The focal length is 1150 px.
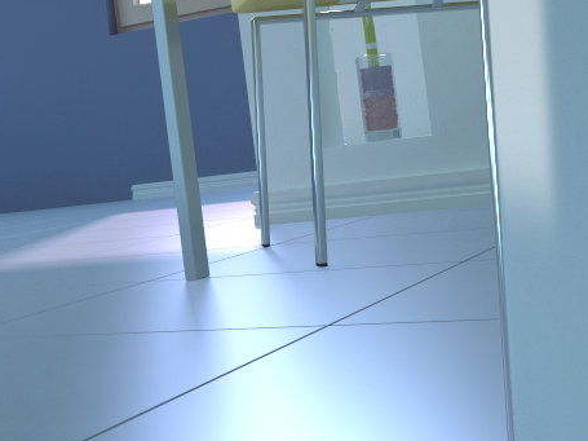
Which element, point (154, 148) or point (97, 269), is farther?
point (154, 148)

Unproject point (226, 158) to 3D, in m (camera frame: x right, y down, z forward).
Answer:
(-0.28, -0.25, 4.67)

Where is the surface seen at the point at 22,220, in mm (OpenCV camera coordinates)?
(-955, 1, 3981)

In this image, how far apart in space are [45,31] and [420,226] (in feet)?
11.9

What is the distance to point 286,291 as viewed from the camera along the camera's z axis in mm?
1116

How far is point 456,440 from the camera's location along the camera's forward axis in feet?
1.71

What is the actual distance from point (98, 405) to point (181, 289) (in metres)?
0.57

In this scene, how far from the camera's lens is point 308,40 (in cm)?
128

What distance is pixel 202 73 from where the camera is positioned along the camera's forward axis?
4680 mm

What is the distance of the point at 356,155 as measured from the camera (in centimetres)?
207

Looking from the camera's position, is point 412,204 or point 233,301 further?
point 412,204

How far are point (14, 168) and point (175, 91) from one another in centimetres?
400

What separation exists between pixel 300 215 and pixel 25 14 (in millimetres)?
3286

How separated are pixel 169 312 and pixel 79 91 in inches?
158

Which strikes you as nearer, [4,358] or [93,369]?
[93,369]

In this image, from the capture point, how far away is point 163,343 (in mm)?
884

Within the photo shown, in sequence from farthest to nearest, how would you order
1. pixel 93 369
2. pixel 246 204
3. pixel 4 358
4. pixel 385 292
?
1. pixel 246 204
2. pixel 385 292
3. pixel 4 358
4. pixel 93 369

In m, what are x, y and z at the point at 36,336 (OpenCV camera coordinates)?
(-0.23, 0.10, 1.00)

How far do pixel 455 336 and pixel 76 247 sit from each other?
57.7 inches

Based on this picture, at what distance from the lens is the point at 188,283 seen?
4.22ft

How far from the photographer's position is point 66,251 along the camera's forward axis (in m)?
2.07

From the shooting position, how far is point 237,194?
3.97 m

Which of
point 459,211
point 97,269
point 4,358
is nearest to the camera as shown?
point 4,358
